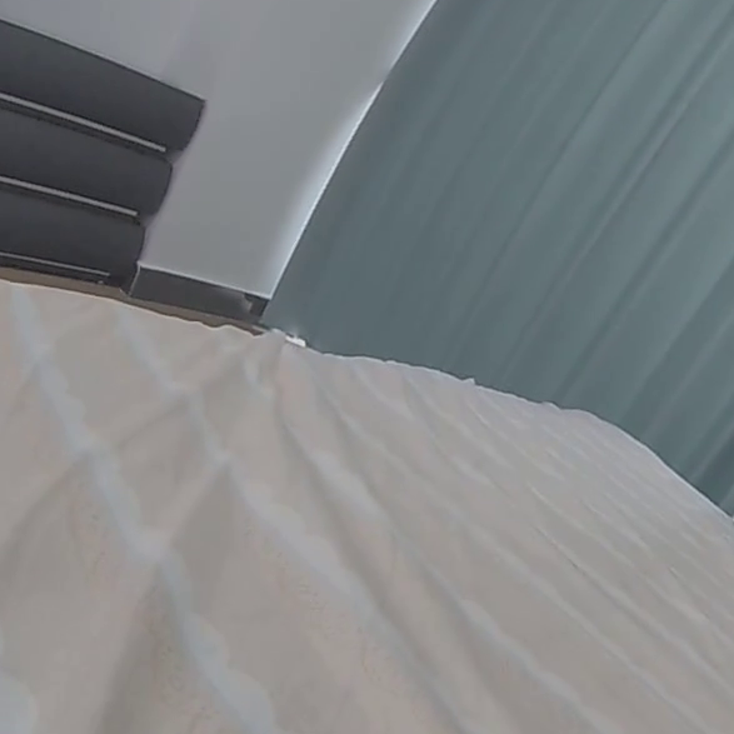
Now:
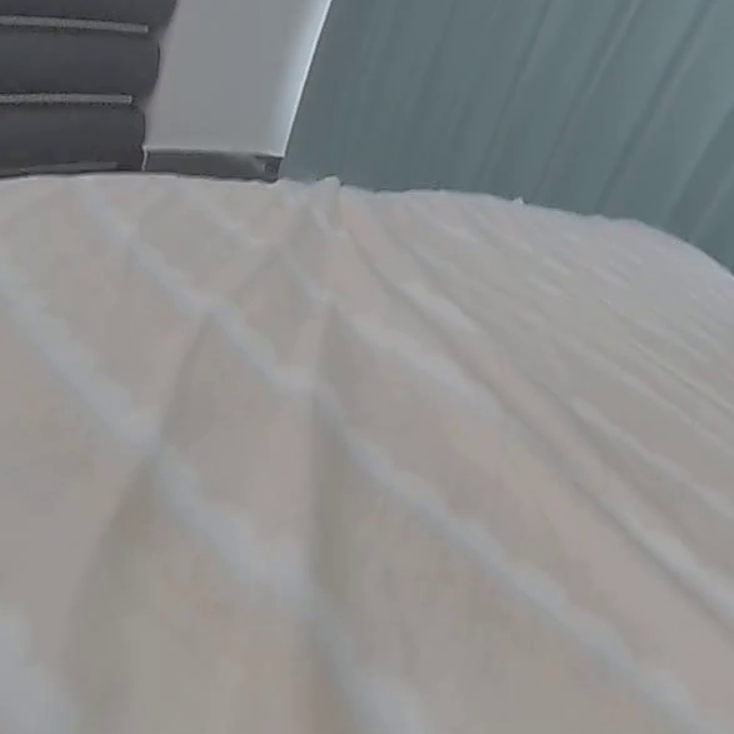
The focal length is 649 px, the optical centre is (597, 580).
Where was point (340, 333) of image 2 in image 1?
[220, 499]
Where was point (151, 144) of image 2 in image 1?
[146, 262]
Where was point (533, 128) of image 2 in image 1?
[508, 311]
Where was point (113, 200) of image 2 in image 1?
[41, 315]
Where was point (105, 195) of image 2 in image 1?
[36, 309]
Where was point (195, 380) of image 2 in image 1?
[36, 530]
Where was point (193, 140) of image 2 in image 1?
[186, 267]
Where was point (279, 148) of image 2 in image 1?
[268, 291]
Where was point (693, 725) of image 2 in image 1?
out of view
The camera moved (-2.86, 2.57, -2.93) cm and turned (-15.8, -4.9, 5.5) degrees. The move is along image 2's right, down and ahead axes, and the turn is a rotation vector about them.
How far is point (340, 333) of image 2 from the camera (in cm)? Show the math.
In image 1: (220, 499)
Lens distortion: too large to triangulate
Depth by eye: about 29.2 cm
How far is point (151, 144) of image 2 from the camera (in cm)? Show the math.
In image 1: (146, 262)
Lens distortion: too large to triangulate
Depth by eye: about 131.7 cm
